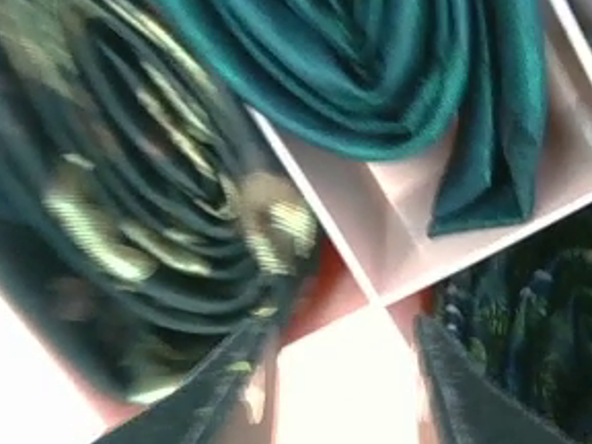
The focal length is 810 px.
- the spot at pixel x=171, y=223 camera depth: 19.0 cm
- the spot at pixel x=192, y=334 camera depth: 18.0 cm
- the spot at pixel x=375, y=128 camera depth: 14.6 cm
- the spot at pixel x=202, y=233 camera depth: 19.1 cm
